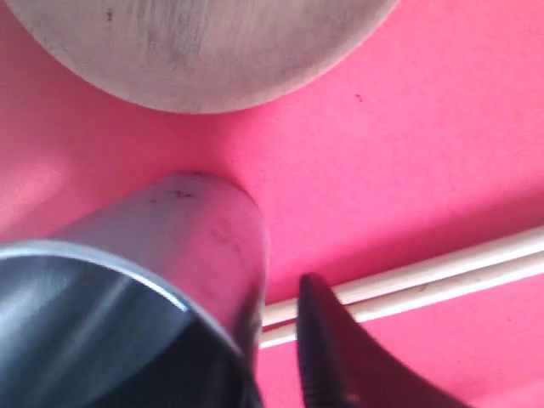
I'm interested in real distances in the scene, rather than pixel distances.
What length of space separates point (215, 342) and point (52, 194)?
0.420 ft

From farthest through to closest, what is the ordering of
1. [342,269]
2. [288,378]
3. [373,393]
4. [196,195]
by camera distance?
[288,378] > [342,269] > [196,195] > [373,393]

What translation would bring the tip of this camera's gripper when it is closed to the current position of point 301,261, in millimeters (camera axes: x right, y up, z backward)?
(10, 6, -36)

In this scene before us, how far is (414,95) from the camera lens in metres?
0.128

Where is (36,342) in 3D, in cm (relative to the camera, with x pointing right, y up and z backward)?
(-7.0, -4.6, -12.7)

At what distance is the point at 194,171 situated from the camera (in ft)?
0.510

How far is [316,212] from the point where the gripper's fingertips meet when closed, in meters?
0.040

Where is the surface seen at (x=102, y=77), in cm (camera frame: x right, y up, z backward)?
(-5.5, 3.6, -13.8)

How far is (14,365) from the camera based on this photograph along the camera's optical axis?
0.394 ft

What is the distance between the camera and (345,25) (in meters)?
0.117

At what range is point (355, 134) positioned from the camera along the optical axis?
0.447 ft

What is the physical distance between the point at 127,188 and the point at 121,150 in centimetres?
1.5

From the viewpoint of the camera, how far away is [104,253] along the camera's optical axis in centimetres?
8.3

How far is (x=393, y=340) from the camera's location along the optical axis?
0.156m

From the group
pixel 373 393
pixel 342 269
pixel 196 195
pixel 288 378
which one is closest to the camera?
pixel 373 393

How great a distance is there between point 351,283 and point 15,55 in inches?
5.94

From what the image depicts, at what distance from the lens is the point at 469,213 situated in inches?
5.31

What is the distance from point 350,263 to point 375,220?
1.9 cm

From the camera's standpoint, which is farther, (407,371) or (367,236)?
(367,236)

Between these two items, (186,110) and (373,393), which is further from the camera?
(186,110)

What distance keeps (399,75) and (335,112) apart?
2.2 cm

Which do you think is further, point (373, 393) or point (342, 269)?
point (342, 269)

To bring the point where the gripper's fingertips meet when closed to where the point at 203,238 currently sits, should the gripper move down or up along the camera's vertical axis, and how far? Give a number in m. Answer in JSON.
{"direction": "up", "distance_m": 0.020}

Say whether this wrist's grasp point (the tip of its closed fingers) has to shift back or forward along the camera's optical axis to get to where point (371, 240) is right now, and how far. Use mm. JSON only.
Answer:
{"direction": "forward", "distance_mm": 26}

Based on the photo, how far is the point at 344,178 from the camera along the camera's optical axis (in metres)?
0.142

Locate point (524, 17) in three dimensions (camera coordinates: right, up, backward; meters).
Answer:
(0.069, 0.046, -0.114)
